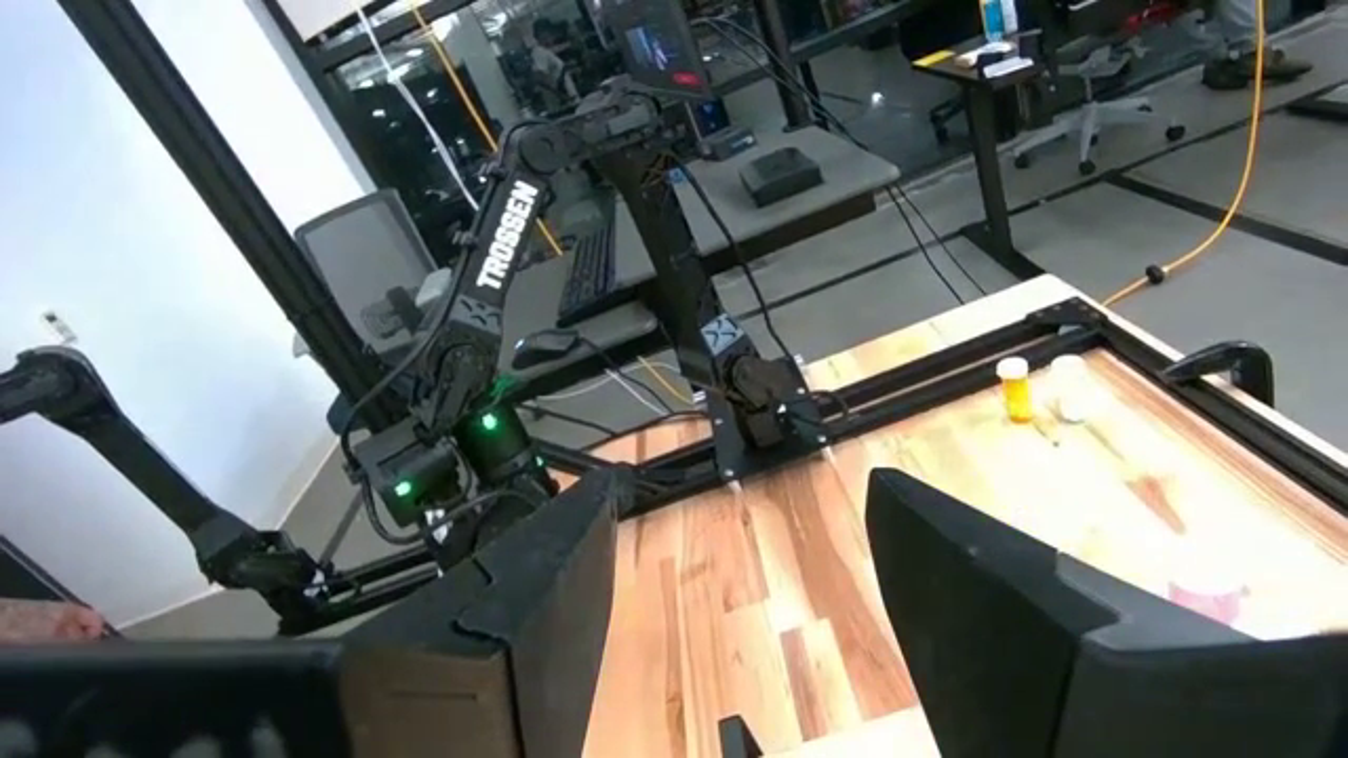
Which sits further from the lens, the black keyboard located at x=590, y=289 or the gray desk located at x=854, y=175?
The black keyboard
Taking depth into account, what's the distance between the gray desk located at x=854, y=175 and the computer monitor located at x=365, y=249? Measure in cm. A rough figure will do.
219 cm
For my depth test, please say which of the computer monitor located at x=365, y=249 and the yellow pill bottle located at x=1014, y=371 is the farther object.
The computer monitor
